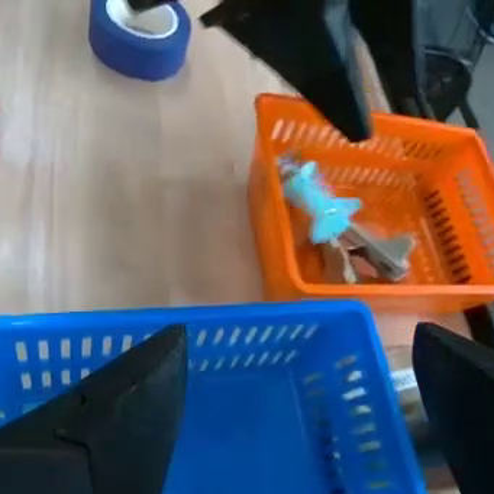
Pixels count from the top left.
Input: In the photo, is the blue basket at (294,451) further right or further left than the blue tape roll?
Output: Right.
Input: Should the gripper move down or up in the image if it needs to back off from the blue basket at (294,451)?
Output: Up.
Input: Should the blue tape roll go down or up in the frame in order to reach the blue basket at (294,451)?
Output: Down.
